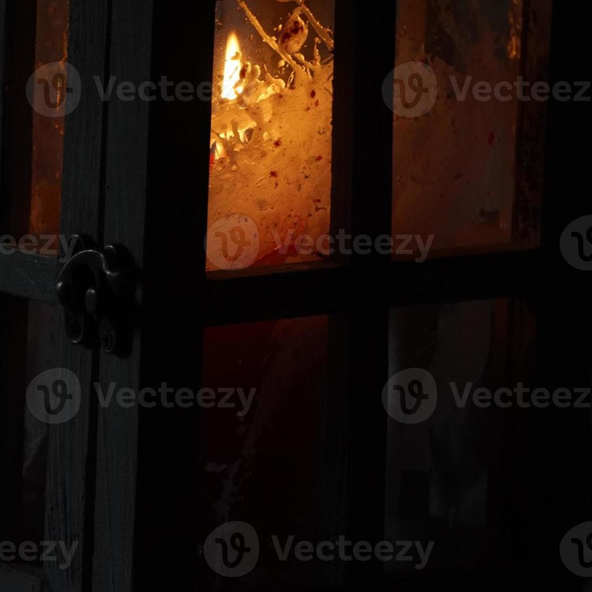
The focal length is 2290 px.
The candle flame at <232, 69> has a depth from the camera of 51.3 centimeters.
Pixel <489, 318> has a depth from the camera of 55.8 centimeters.
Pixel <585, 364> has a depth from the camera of 56.5 centimeters.
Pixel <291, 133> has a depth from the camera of 52.0 centimeters.
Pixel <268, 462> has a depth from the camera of 52.5 centimeters.
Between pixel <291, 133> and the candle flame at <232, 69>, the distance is 2.1 centimeters.
